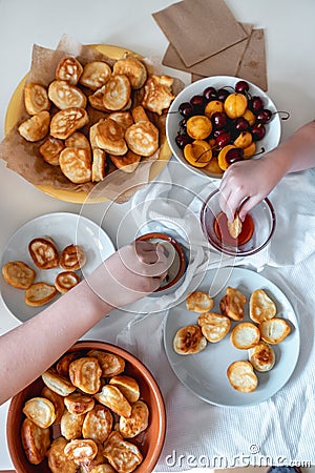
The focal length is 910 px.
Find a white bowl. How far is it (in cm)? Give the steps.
Location: (217, 84)
Edge pixels: (166, 119), (278, 116)
Size in the image = √((278 − 166)² + (119 − 116)²) = 112 px
True size ≈ 17.5 cm
Depth = focal length × true size ÷ size in the image = 910 × 17.5 ÷ 112 = 142.2 cm
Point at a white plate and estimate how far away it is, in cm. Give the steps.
Location: (224, 352)
Edge pixels: (211, 403), (255, 272)
Size in the image = √((255 − 211)² + (403 − 272)²) = 138 px
True size ≈ 20.5 cm
Depth = focal length × true size ÷ size in the image = 910 × 20.5 ÷ 138 = 135.2 cm
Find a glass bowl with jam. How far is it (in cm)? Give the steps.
Location: (249, 227)
Edge pixels: (201, 222), (273, 231)
Size in the image = √((273 − 201)² + (231 − 222)²) = 73 px
True size ≈ 11.0 cm
Depth = focal length × true size ÷ size in the image = 910 × 11.0 ÷ 73 = 137.1 cm
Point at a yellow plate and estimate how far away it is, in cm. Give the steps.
Location: (69, 193)
Edge pixels: (17, 86), (151, 179)
Size in the image = √((151 − 17)² + (179 − 86)²) = 163 px
True size ≈ 25.4 cm
Depth = focal length × true size ÷ size in the image = 910 × 25.4 ÷ 163 = 141.8 cm
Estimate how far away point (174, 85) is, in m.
1.450
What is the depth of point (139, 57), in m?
1.463
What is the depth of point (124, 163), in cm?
140.9
